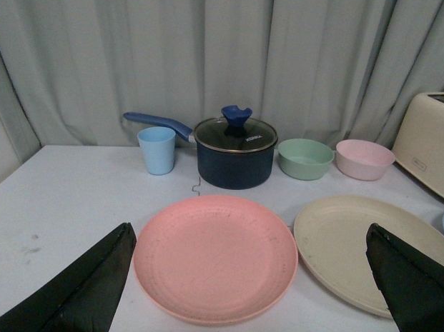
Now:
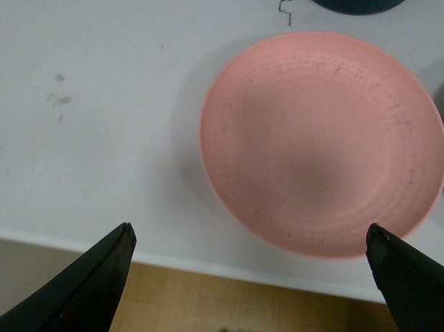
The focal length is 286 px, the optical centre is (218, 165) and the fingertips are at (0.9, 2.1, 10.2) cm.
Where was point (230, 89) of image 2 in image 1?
[158, 231]
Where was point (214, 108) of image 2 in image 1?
[146, 241]
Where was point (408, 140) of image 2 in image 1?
[278, 248]
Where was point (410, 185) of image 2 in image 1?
[283, 273]
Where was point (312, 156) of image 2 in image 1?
[215, 265]
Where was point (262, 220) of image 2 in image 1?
[179, 310]
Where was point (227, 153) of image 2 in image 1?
[154, 269]
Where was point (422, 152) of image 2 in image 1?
[287, 253]
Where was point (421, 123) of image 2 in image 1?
[283, 237]
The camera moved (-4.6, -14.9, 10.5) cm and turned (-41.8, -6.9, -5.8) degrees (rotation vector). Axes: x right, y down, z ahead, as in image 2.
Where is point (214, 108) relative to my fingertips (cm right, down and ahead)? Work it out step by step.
In image 1: (146, 241)
Lens distortion: small
With the camera's turn undone = (146, 241) rotated by (41.8, 6.9, 5.8) degrees = (182, 14)
Shift in y = 14 - 108 = -94 px
Pixels from centre = 14 - 165 = -151 px
Depth = (focal length · move down - pixels from centre · move ahead) / shift = (286 · (-14.9) - (-151) · 10.5) / (-94) = (-4261.4 - (-1585.5)) / (-94) = -2675.9 / (-94) = 28.5 cm
Right of the camera = (x - centre x) · depth / focal length = (214 - 218) · 28.5 / 286 = -0.4 cm
Down from the camera = (y - centre y) · depth / focal length = (108 - 165) · 28.5 / 286 = -5.7 cm
From the fingertips = (right, down, depth) - fingertips = (-0.4, -5.7, 28.5) - (0.9, 2.1, 10.2) = (-1.3, -7.8, 18.3) cm
Is that point where the fingertips would close? no
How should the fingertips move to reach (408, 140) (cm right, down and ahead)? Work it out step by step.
In image 1: (278, 248)
Lens distortion: small
With the camera's turn undone = (278, 248) rotated by (41.8, 6.9, 5.8) degrees = (323, 36)
Shift in y = 36 - 140 = -104 px
Pixels from centre = 36 - 165 = -129 px
Depth = (focal length · move down - pixels from centre · move ahead) / shift = (286 · (-14.9) - (-129) · 10.5) / (-104) = (-4261.4 - (-1354.5)) / (-104) = -2906.9 / (-104) = 28.0 cm
Right of the camera ≈ 18.8 cm
Down from the camera ≈ -2.5 cm
From the fingertips = (right, down, depth) - fingertips = (18.8, -2.5, 28.0) - (0.9, 2.1, 10.2) = (17.9, -4.6, 17.8) cm
Is that point where the fingertips would close? no
